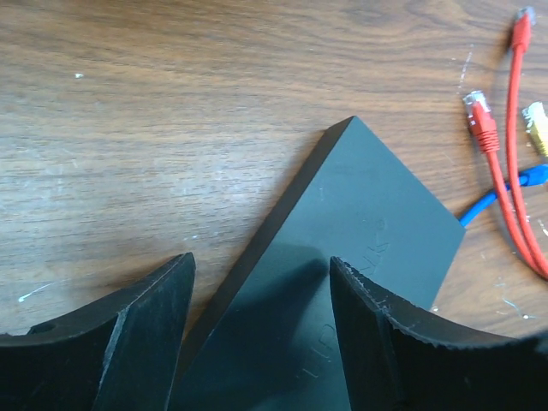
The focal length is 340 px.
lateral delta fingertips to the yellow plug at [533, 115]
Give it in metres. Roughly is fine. 0.21 metres to the right
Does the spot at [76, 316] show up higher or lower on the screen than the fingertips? lower
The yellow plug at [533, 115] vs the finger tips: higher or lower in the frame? higher
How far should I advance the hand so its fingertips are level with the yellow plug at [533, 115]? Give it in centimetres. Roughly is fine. 15 centimetres
